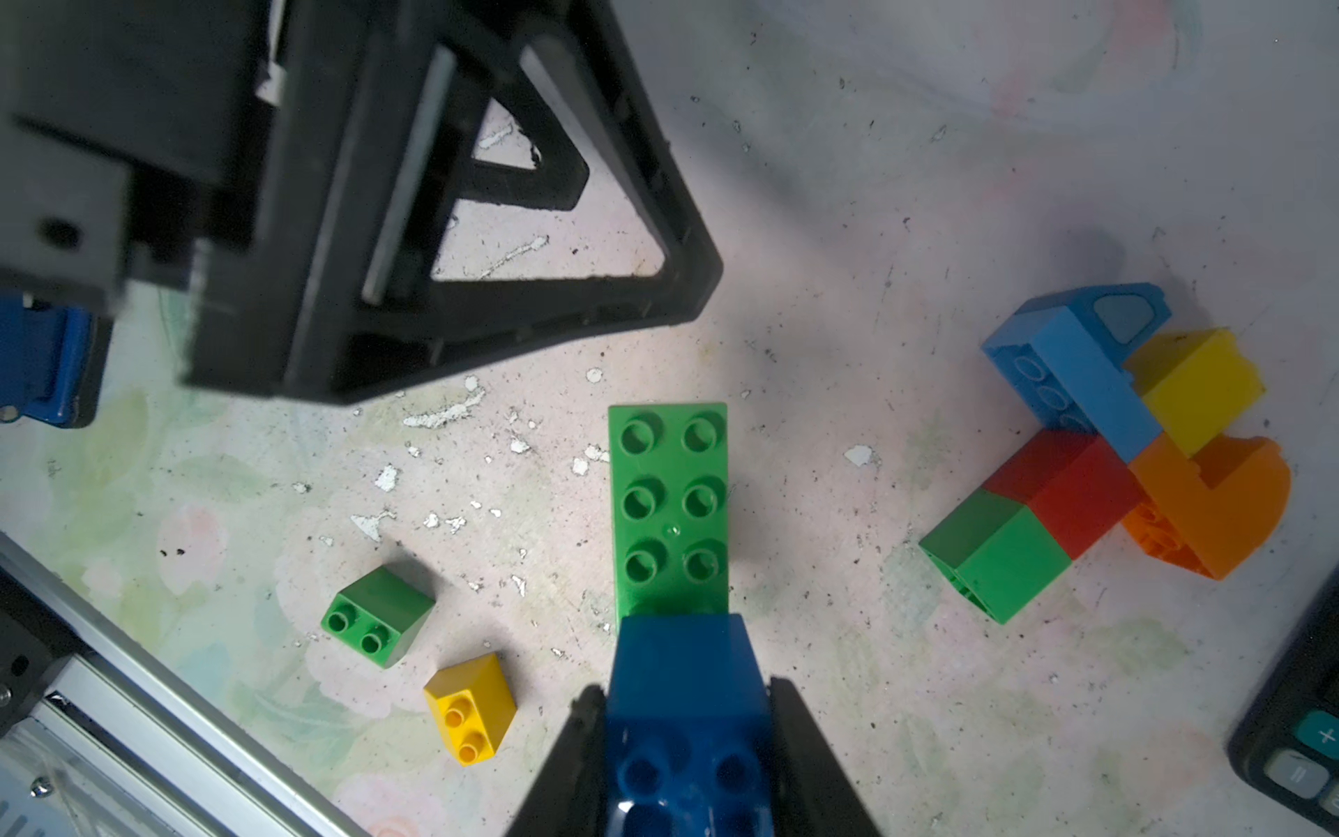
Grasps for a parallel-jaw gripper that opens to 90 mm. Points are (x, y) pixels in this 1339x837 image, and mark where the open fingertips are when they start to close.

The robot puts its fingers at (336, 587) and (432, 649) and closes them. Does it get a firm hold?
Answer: Yes

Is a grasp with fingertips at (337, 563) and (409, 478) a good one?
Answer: No

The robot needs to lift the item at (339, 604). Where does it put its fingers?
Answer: [[342, 564], [424, 669]]

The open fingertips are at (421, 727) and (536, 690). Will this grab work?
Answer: Yes

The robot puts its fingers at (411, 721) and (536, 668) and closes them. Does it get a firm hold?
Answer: Yes

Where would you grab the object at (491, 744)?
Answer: [[427, 716], [523, 680]]

